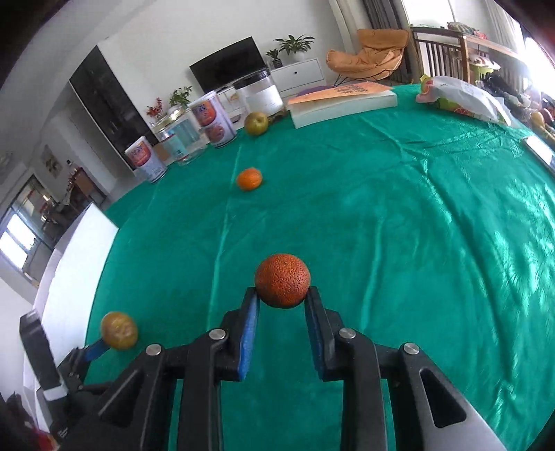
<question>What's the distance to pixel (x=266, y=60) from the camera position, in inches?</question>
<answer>77</answer>
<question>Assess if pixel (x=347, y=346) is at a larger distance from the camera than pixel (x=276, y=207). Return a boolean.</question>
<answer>false</answer>
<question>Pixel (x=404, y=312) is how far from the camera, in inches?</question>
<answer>5</answer>
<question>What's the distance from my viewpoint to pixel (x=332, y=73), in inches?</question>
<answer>77</answer>
